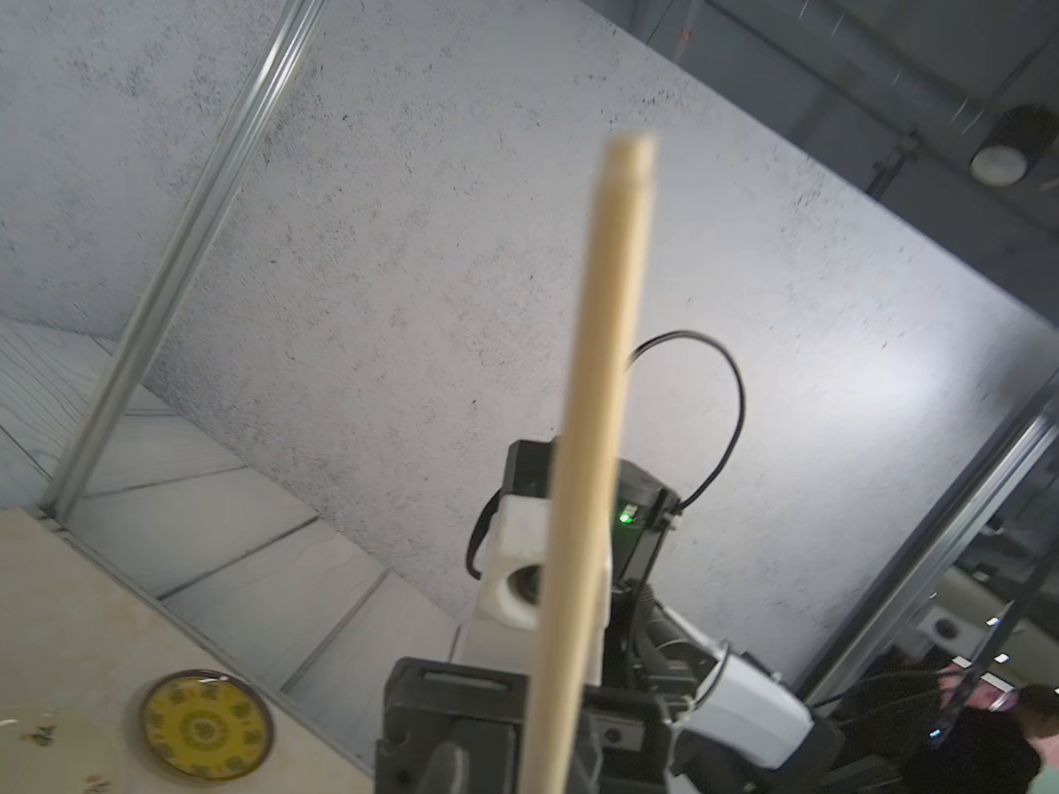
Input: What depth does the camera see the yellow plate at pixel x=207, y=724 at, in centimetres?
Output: 59.2
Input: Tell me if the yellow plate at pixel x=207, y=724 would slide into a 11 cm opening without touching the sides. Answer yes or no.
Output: no
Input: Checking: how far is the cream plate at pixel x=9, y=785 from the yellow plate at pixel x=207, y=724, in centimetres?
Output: 17.9
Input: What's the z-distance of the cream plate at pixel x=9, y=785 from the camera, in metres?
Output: 0.436
